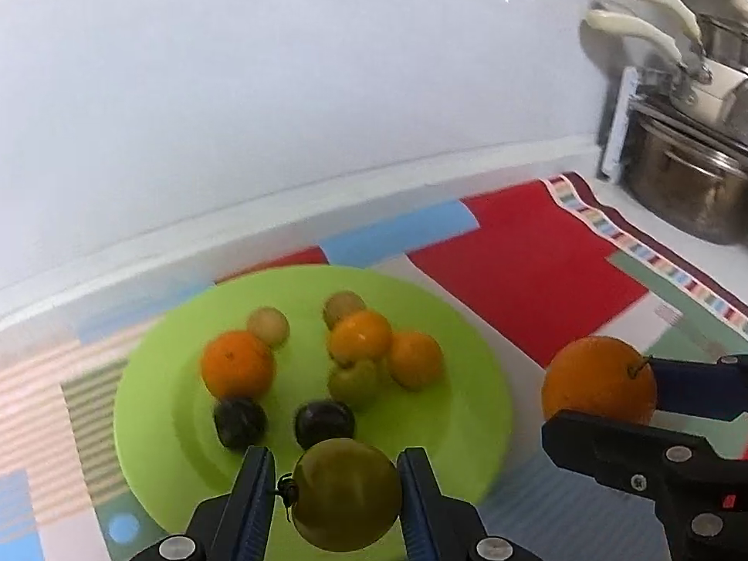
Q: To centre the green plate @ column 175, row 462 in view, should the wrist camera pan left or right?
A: left
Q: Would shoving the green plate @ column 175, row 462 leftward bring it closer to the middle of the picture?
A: no
